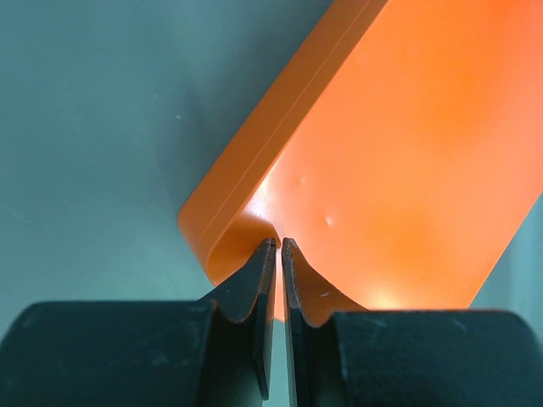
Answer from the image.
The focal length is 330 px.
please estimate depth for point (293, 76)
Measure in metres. around 0.179 metres
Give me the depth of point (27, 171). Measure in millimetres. around 159 millimetres
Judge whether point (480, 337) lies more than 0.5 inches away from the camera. yes
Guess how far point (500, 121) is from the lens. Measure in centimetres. around 20.4 centimetres
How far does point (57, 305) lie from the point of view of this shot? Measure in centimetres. around 3.4 centimetres
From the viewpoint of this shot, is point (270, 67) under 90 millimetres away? no
